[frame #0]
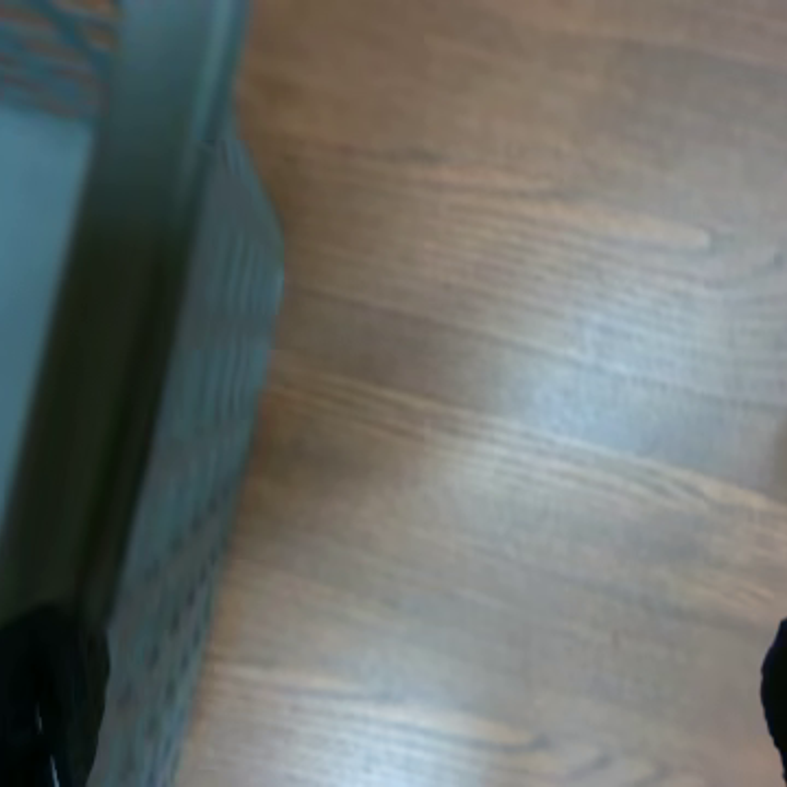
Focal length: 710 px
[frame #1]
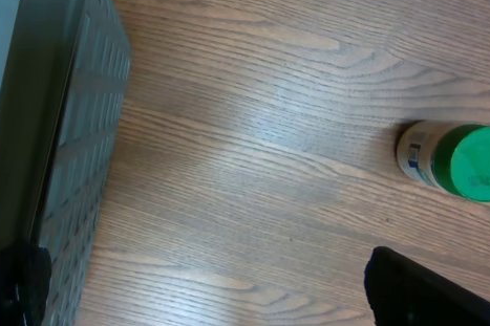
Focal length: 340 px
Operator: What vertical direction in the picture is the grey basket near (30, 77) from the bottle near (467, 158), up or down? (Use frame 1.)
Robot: Up.
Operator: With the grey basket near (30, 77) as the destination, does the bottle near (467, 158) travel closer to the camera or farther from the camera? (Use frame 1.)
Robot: Closer.
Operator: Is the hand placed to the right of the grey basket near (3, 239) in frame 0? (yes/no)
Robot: Yes.
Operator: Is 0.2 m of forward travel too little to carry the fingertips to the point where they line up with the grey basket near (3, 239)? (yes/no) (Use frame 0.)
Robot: Yes.
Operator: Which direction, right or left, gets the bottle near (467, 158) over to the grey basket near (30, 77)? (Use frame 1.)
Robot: Left.
